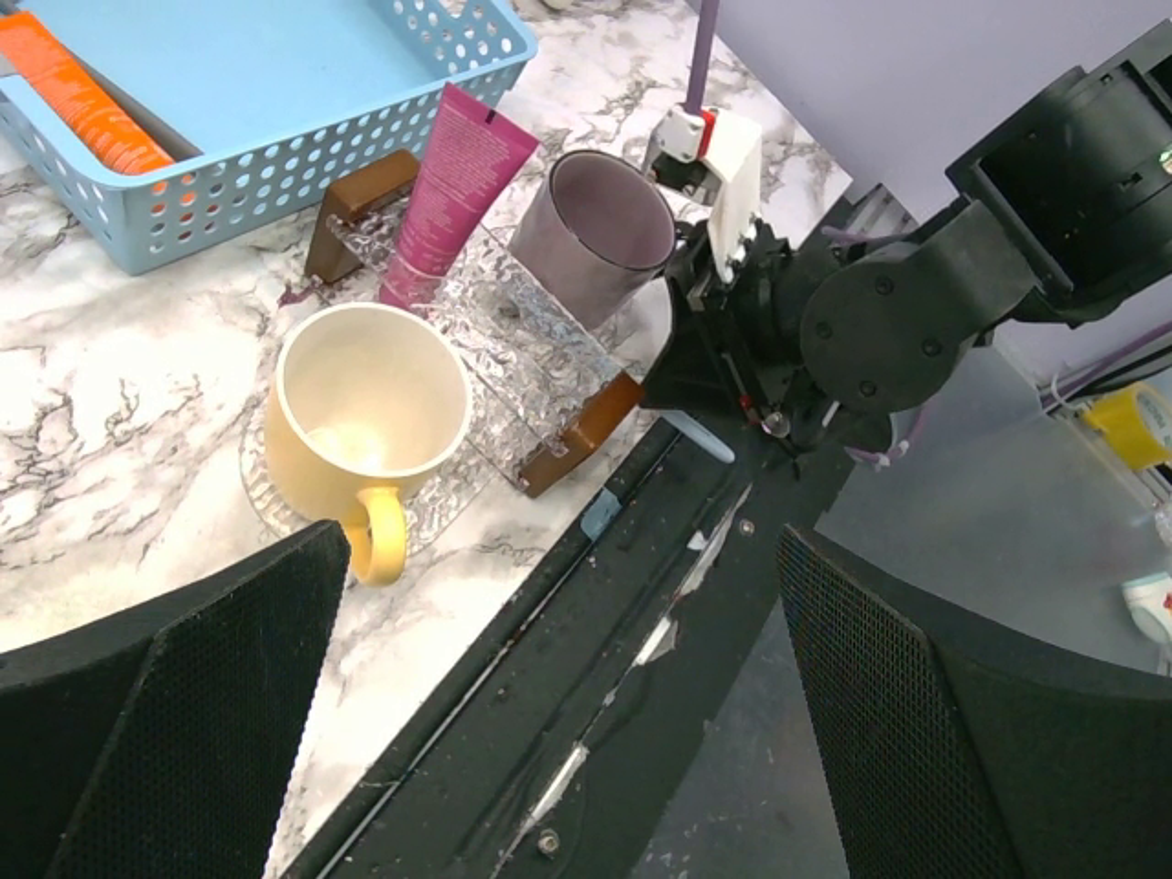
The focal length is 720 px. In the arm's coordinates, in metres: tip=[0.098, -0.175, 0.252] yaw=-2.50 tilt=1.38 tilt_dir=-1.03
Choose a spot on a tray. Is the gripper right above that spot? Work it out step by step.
Tray: pixel (295, 92)
Spot straight below the gripper: (344, 698)
Gap right in the picture ≈ -0.090 m
Gap up in the picture ≈ 0.368 m
Picture right, in the arm's axes = (cos(yaw), sin(yaw)) = (cos(-2.50), sin(-2.50)) = (-0.801, -0.598)
Picture up, in the arm's axes = (-sin(yaw), cos(yaw)) = (0.598, -0.801)
Move = gap right × picture right + gap up × picture up = -0.090 × (-0.801, -0.598) + 0.368 × (0.598, -0.801) = (0.292, -0.241) m
Target = tip + move = (0.098, -0.175) + (0.292, -0.241) = (0.390, -0.416) m
Distance to move = √(0.292² + (-0.241)²) = 0.379 m
Lined up (within 0.02 m)? 0.379 ≥ 0.02, so no
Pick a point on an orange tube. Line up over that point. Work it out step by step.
Orange tube: pixel (123, 147)
Spot straight below the gripper: (344, 698)
Gap right in the picture ≈ -0.156 m
Gap up in the picture ≈ 0.254 m
Picture right, in the arm's axes = (cos(yaw), sin(yaw)) = (cos(-2.50), sin(-2.50)) = (-0.801, -0.598)
Picture up, in the arm's axes = (-sin(yaw), cos(yaw)) = (0.598, -0.801)
Move = gap right × picture right + gap up × picture up = -0.156 × (-0.801, -0.598) + 0.254 × (0.598, -0.801) = (0.277, -0.110) m
Target = tip + move = (0.098, -0.175) + (0.277, -0.110) = (0.375, -0.285) m
Distance to move = √(0.277² + (-0.110)²) = 0.298 m
Lined up before the move (within 0.02 m)? 0.298 ≥ 0.02, so no
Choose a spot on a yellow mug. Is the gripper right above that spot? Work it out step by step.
Yellow mug: pixel (368, 412)
Spot straight below the gripper: (344, 698)
Gap right in the picture ≈ -0.013 m (as if seen from straight overhead; perspective puts the point's pixel right of the landing spot)
Gap up in the picture ≈ 0.136 m
Picture right, in the arm's axes = (cos(yaw), sin(yaw)) = (cos(-2.50), sin(-2.50)) = (-0.801, -0.598)
Picture up, in the arm's axes = (-sin(yaw), cos(yaw)) = (0.598, -0.801)
Move = gap right × picture right + gap up × picture up = -0.013 × (-0.801, -0.598) + 0.136 × (0.598, -0.801) = (0.092, -0.101) m
Target = tip + move = (0.098, -0.175) + (0.092, -0.101) = (0.190, -0.276) m
Distance to move = √(0.092² + (-0.101)²) = 0.137 m
Lined up (within 0.02 m)? 0.137 ≥ 0.02, so no
